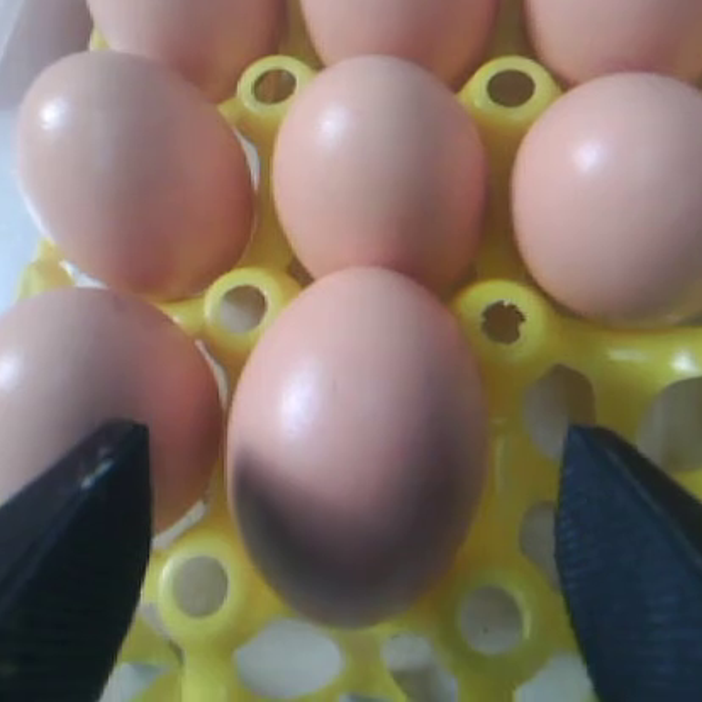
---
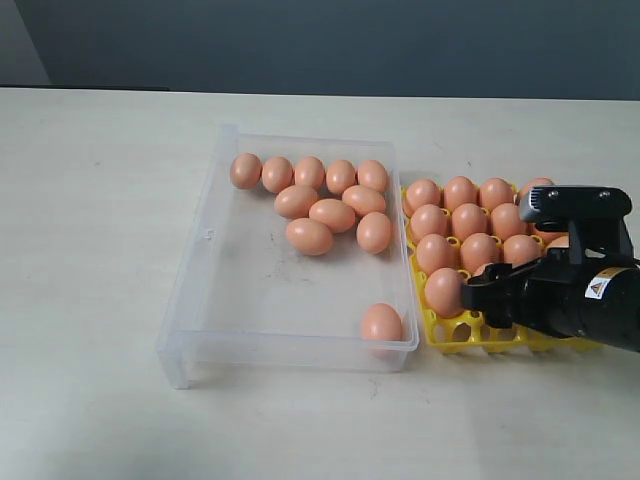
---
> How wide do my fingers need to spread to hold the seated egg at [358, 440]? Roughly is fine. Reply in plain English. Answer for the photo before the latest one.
4 centimeters wide.
